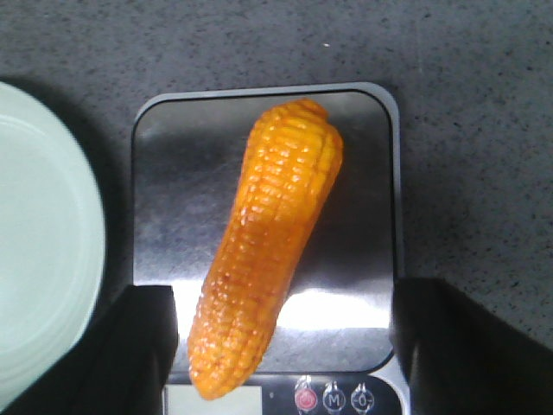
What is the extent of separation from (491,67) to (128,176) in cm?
22.6

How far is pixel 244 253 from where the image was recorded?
179 mm

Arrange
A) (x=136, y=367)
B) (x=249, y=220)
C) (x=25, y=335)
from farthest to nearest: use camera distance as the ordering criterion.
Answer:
(x=25, y=335) > (x=249, y=220) > (x=136, y=367)

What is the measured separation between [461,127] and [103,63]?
0.732ft

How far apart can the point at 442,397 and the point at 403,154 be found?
0.626 feet

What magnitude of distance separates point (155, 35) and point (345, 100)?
5.27 inches

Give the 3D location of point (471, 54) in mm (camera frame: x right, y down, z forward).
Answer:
(115, -83, 249)

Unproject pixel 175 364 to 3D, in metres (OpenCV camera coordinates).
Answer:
(-0.051, 0.087, 0.224)

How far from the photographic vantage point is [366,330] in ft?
0.70

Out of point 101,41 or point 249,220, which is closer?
point 249,220

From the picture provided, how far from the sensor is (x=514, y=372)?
0.233 feet

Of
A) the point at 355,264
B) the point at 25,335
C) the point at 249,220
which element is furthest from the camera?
the point at 25,335

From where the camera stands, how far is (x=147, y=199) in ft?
0.75

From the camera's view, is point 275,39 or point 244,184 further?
point 275,39

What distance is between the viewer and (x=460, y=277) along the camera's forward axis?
0.798 ft

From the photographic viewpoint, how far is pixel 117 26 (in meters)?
0.27

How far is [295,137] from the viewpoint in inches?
6.97

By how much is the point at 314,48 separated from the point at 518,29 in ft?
0.38

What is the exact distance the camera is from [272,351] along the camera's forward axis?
21.7cm

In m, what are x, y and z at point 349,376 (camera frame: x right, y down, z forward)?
(0.038, 0.091, 0.217)

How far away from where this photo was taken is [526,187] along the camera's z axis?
24.2 centimetres

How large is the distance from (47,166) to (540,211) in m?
0.29

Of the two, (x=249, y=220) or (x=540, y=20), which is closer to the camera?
(x=249, y=220)
